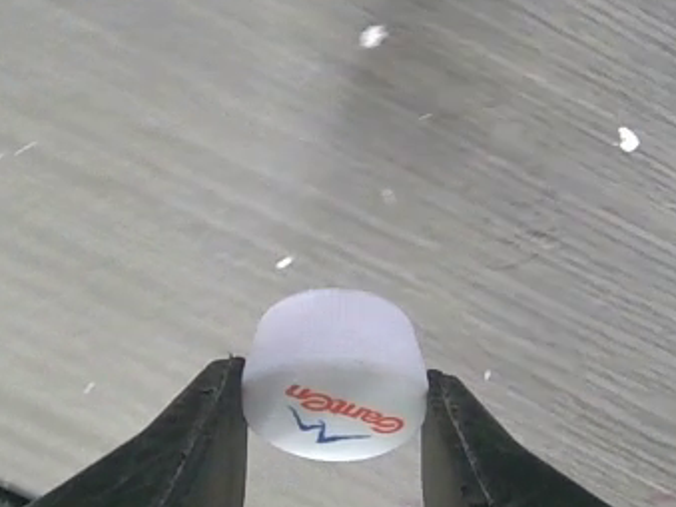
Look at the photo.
Hey, how wide's the white Ganten cap (meters)? Write 'N/A' for anything that's not in the picture.

Approximately 0.028 m.

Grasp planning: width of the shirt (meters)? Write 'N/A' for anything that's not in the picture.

N/A

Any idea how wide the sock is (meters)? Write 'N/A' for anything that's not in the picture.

N/A

